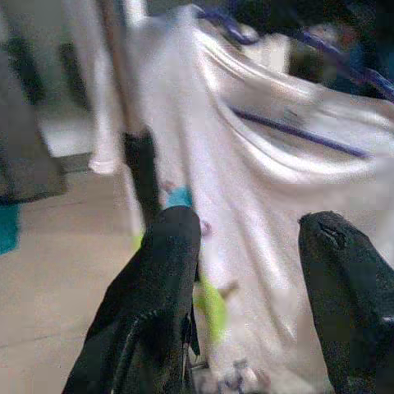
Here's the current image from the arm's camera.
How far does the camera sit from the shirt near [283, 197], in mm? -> 303
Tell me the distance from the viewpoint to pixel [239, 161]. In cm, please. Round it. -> 31
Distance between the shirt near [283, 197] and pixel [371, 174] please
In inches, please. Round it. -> 3
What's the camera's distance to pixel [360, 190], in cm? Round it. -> 26
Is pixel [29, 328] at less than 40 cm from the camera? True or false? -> false
